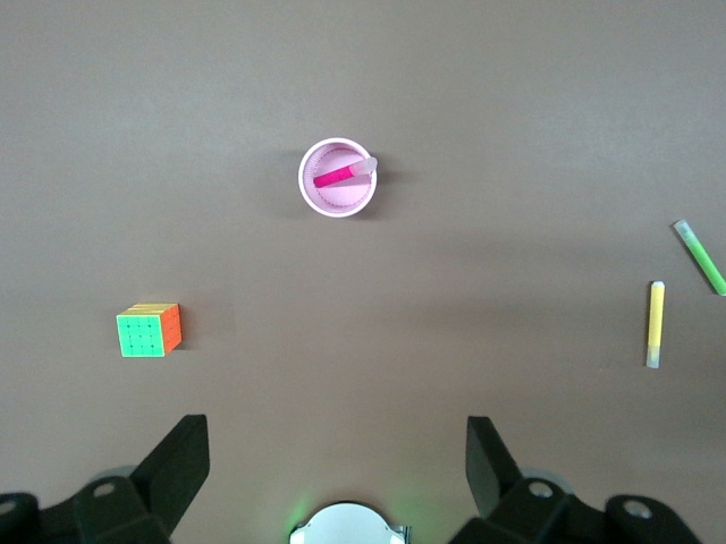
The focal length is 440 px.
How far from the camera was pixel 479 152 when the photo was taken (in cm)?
59.6

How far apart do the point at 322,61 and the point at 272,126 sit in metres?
0.106

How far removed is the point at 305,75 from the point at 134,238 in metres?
0.331

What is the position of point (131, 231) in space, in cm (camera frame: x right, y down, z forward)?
(-33.4, -6.4, 62.0)

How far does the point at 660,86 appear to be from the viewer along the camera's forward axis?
22.66 inches

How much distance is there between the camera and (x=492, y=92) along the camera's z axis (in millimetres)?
579

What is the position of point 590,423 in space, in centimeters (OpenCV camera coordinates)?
(35.1, 22.9, 68.2)

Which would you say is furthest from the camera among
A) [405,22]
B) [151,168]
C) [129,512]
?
[151,168]

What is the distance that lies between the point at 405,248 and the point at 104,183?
429 millimetres

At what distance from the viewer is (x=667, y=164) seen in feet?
1.961

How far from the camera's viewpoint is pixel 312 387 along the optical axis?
670mm

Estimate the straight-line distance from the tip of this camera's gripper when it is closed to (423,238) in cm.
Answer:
48.0

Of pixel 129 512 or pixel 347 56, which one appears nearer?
pixel 129 512

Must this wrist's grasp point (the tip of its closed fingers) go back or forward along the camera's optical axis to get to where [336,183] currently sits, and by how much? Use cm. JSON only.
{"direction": "forward", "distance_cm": 40.3}

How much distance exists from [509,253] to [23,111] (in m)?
0.692

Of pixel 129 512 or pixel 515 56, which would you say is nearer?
pixel 129 512

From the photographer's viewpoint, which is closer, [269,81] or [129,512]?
[129,512]

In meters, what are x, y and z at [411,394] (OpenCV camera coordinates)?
(0.069, 0.181, 0.672)

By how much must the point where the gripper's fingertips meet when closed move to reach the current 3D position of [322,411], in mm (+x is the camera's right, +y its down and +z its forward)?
(-57, 147, 515)

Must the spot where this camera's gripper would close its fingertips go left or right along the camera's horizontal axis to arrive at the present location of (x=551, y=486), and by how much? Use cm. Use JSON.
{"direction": "right", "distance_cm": 5.5}

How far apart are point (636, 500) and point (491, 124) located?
1.845 ft

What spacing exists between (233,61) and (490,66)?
1.107ft

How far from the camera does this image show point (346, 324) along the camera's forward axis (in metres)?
0.649

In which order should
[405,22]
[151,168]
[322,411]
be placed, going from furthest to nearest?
[322,411], [151,168], [405,22]

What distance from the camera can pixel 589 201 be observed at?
1.999 ft

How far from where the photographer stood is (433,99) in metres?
0.581

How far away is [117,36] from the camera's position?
56.6cm
